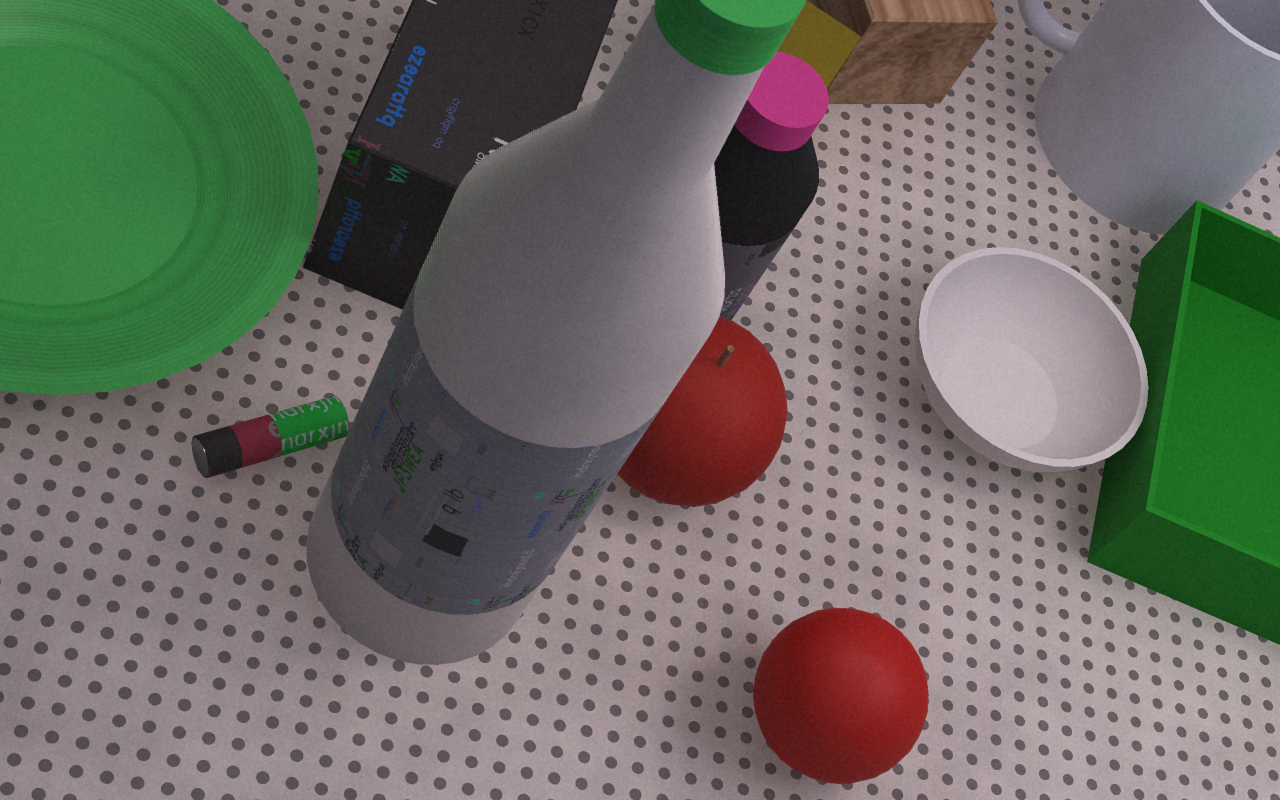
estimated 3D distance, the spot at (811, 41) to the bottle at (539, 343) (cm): 31.9
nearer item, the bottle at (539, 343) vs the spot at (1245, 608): bottle at (539, 343)
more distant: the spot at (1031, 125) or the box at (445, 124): spot at (1031, 125)
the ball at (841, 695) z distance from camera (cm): 69.8
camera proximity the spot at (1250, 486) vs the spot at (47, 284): spot at (47, 284)
